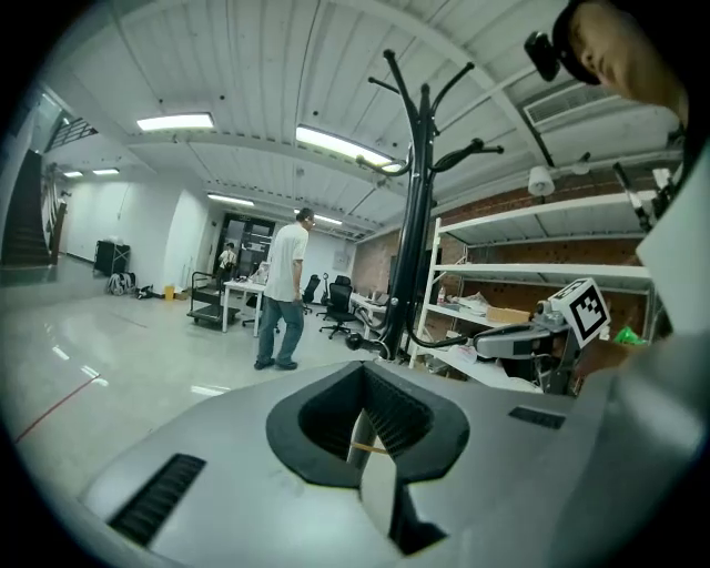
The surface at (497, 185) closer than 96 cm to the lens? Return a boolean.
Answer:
false
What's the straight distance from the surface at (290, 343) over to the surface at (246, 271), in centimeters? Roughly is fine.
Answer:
189 cm
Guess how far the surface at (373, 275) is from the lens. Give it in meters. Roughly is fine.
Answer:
4.47 m
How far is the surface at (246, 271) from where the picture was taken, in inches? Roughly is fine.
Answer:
108 in
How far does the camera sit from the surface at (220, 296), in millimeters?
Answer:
2046 mm
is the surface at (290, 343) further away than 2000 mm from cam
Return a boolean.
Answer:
false
